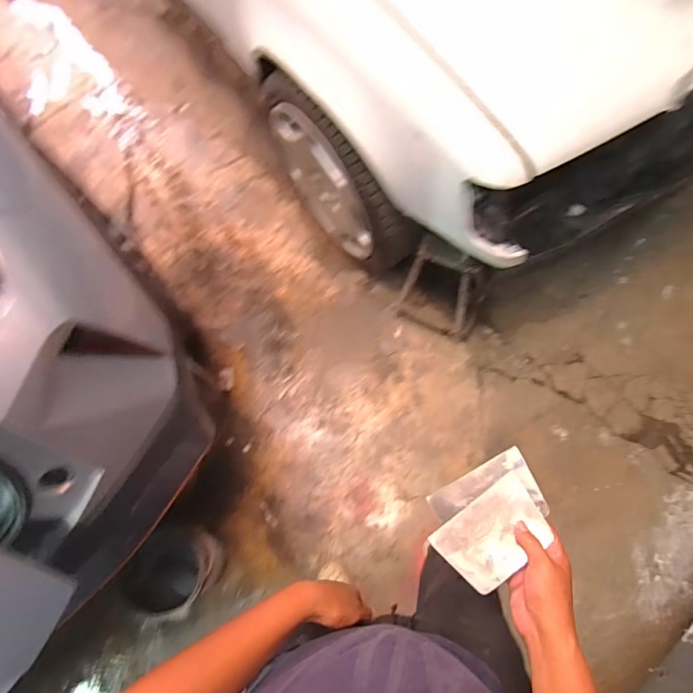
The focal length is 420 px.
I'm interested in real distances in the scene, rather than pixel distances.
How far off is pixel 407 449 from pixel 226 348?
76.6cm

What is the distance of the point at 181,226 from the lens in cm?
185.8

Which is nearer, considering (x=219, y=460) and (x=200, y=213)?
(x=219, y=460)

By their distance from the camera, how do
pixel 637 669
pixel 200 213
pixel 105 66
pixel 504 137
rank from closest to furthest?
1. pixel 504 137
2. pixel 637 669
3. pixel 200 213
4. pixel 105 66

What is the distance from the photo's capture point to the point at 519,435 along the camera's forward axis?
1429 mm

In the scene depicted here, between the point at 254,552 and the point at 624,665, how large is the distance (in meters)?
1.272

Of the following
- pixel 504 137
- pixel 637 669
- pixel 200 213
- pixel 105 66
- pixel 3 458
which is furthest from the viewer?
pixel 105 66

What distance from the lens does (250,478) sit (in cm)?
146.1

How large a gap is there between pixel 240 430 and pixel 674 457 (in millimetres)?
1542

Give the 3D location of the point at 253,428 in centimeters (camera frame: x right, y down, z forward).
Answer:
(-32.3, 30.1, 152.9)

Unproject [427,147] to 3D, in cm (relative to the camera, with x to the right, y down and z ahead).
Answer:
(18.5, -42.7, 98.1)

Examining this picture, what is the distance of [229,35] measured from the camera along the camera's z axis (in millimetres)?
1368

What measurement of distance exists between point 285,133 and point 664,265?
1.421 meters

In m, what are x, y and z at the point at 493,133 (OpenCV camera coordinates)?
(0.312, -0.434, 0.915)

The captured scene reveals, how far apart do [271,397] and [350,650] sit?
1212 mm

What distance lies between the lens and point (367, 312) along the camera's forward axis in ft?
5.231

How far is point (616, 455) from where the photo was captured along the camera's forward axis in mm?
1350

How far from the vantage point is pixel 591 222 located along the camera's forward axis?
3.849ft

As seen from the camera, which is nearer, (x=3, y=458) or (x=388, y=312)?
(x=3, y=458)

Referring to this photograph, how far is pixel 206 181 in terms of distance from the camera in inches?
75.24

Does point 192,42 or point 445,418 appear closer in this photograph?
point 445,418

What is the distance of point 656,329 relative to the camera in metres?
1.471

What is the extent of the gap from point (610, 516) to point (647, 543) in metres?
0.144
